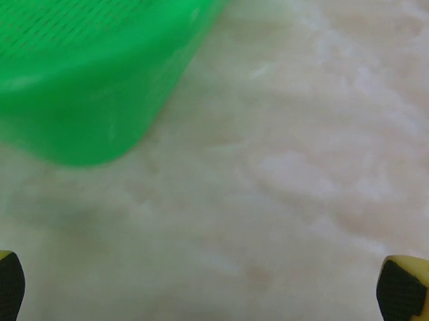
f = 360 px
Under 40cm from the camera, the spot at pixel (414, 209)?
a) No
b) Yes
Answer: b
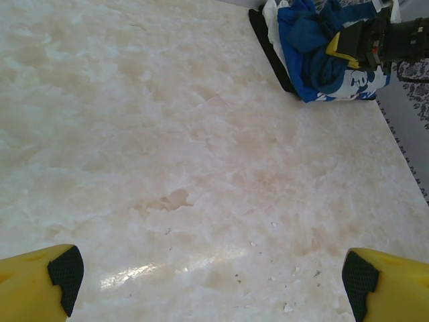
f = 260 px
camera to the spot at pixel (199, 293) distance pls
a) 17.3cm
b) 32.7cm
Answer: b
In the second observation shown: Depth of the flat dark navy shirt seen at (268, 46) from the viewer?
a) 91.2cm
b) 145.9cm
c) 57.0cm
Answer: c
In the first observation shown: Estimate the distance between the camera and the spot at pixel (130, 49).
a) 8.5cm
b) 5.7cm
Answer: a
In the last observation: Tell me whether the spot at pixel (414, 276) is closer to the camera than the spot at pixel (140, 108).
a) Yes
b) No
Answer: a
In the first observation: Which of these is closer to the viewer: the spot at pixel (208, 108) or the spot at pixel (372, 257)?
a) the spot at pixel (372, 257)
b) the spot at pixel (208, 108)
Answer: a
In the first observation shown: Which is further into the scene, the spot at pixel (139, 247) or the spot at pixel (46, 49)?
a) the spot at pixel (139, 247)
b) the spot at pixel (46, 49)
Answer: b
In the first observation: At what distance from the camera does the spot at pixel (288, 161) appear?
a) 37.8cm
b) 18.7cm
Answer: b
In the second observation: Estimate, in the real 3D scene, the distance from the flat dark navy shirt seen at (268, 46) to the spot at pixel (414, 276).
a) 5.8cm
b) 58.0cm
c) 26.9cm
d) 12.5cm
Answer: b
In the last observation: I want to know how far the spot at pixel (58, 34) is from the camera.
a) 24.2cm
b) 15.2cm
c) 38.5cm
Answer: c
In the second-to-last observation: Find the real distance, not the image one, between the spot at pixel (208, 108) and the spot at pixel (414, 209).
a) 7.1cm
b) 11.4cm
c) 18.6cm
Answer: b
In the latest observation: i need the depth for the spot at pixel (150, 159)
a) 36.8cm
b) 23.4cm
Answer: a
